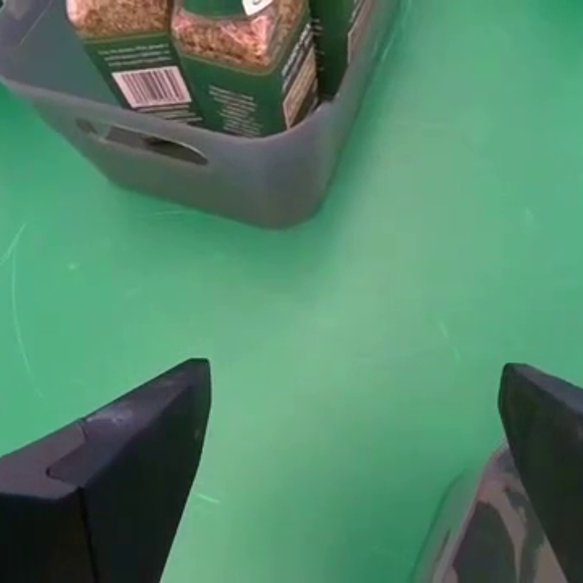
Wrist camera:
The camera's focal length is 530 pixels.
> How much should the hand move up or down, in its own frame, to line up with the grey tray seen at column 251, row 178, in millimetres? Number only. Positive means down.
-29
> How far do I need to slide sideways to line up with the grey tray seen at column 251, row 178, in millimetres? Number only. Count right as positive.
-29
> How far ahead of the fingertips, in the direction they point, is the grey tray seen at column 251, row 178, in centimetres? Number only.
11.4
